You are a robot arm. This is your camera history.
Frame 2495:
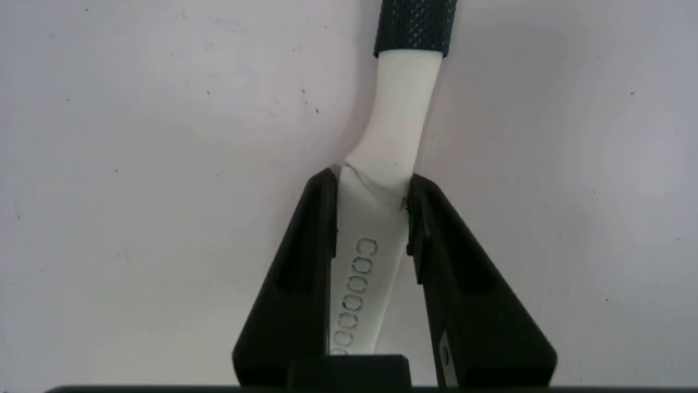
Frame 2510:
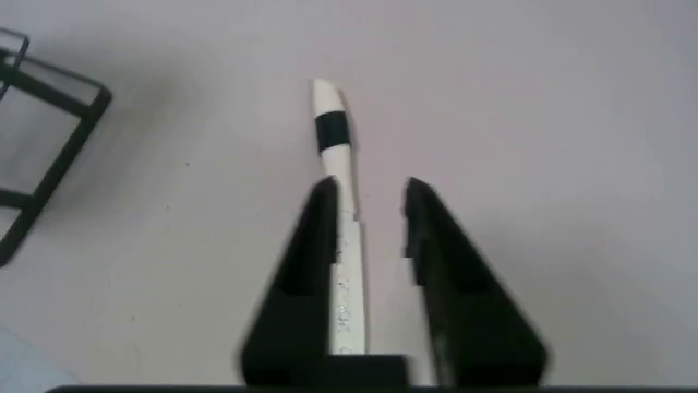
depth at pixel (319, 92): 24 centimetres
